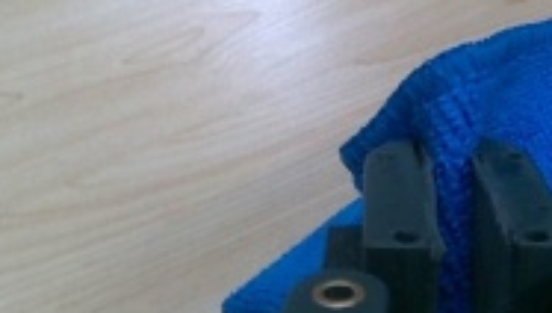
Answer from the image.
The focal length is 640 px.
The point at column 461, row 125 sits 9.6 cm from the camera.
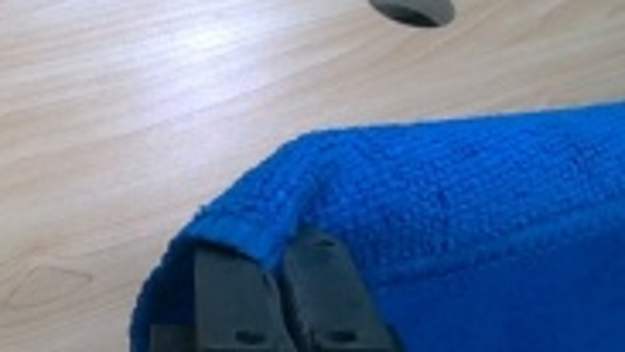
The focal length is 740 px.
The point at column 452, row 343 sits 14.9 cm from the camera.
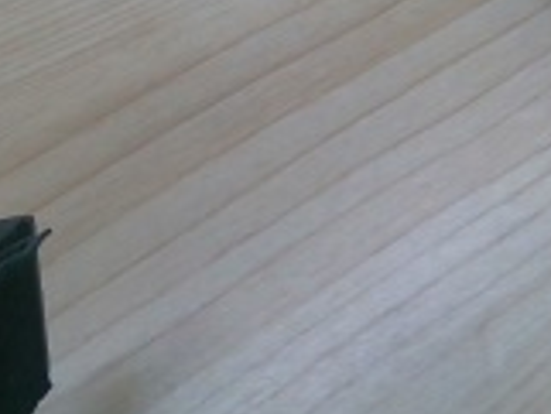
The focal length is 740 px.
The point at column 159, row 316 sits 12.5 cm from the camera.
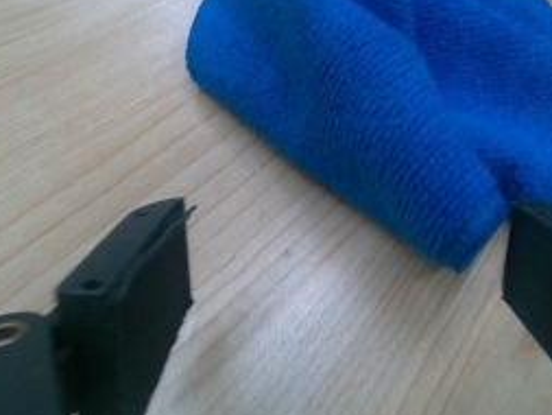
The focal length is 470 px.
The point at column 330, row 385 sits 11.8 cm from the camera.
